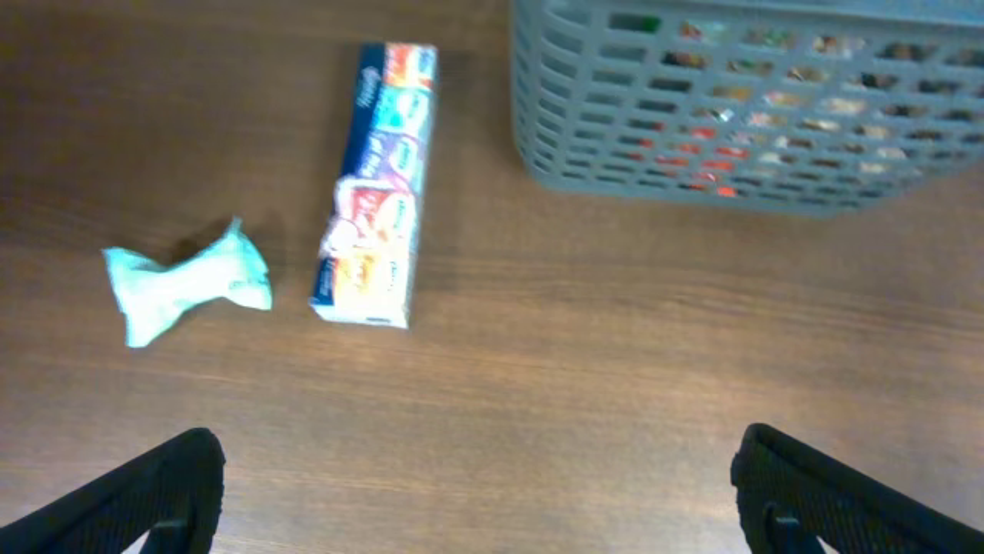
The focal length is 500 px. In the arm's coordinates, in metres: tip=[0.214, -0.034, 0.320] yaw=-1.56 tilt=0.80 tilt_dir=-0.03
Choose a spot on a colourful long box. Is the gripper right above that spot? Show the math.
Colourful long box: pixel (366, 256)
Going straight down, the gripper lands at: (472, 457)
Gap right in the image ≈ -0.088 m
Gap up in the image ≈ 0.151 m
Image right, in the arm's axes = (cos(yaw), sin(yaw)) = (cos(-1.56), sin(-1.56)) = (0.011, -1.000)
Image up, in the arm's axes = (-sin(yaw), cos(yaw)) = (1.000, 0.011)
Move = gap right × image right + gap up × image up = -0.088 × (0.011, -1.000) + 0.151 × (1.000, 0.011) = (0.150, 0.090) m
Goal = tip + move = (0.214, -0.034) + (0.150, 0.090) = (0.364, 0.056) m
Length of the move = √(0.150² + 0.090²) = 0.175 m
Lined up (within 0.02 m)? 0.175 ≥ 0.02, so no
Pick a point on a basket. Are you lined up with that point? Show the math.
Basket: pixel (794, 108)
Going straight down, the gripper lands at: (472, 457)
Gap right in the image ≈ 0.196 m
Gap up in the image ≈ 0.208 m
Image right, in the arm's axes = (cos(yaw), sin(yaw)) = (cos(-1.56), sin(-1.56)) = (0.011, -1.000)
Image up, in the arm's axes = (-sin(yaw), cos(yaw)) = (1.000, 0.011)
Move = gap right × image right + gap up × image up = 0.196 × (0.011, -1.000) + 0.208 × (1.000, 0.011) = (0.210, -0.194) m
Goal = tip + move = (0.214, -0.034) + (0.210, -0.194) = (0.424, -0.228) m
Length of the move = √(0.210² + (-0.194)²) = 0.286 m
Lined up (within 0.02 m)? 0.286 ≥ 0.02, so no
